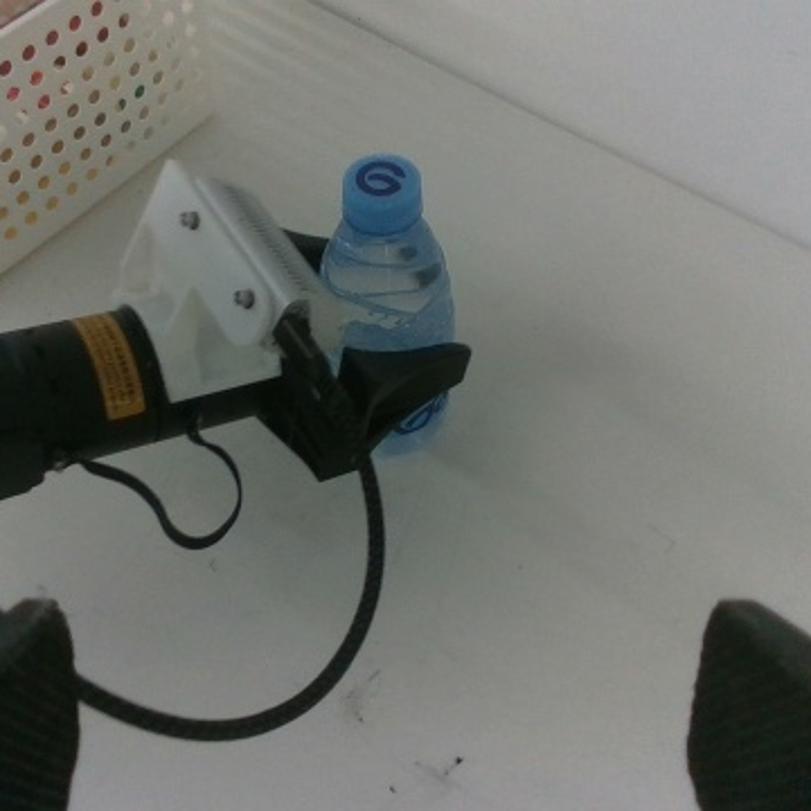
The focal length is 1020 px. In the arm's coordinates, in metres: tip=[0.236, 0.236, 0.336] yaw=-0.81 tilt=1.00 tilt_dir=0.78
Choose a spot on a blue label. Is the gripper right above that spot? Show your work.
Blue label: pixel (381, 172)
Going straight down, the gripper lands: below the image
Error right in the image ≈ 0.008 m
Error up in the image ≈ 0.270 m
Image right, in the arm's axes = (cos(yaw), sin(yaw)) = (cos(-0.81), sin(-0.81)) = (0.689, -0.724)
Image up, in the arm's axes = (-sin(yaw), cos(yaw)) = (0.724, 0.689)
Move = error right * image right + error up * image up = 0.008 * (0.689, -0.724) + 0.270 * (0.724, 0.689) = (0.201, 0.180) m
Goal = tip + move = (0.236, 0.236) + (0.201, 0.180) = (0.437, 0.416) m
Length of the move = sqrt(0.201^2 + 0.180^2) = 0.270 m
Lined up (within 0.02 m)? 0.270 >= 0.02, so no
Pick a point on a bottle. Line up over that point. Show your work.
Bottle: pixel (381, 269)
Going straight down, the gripper lands: below the image
Error right in the image ≈ 0.008 m
Error up in the image ≈ 0.256 m
Image right, in the arm's axes = (cos(yaw), sin(yaw)) = (cos(-0.81), sin(-0.81)) = (0.689, -0.724)
Image up, in the arm's axes = (-sin(yaw), cos(yaw)) = (0.724, 0.689)
Move = error right * image right + error up * image up = 0.008 * (0.689, -0.724) + 0.256 * (0.724, 0.689) = (0.191, 0.171) m
Goal = tip + move = (0.236, 0.236) + (0.191, 0.171) = (0.427, 0.407) m
Length of the move = sqrt(0.191^2 + 0.171^2) = 0.256 m
Lined up already (within 0.02 m)? 0.256 >= 0.02, so no
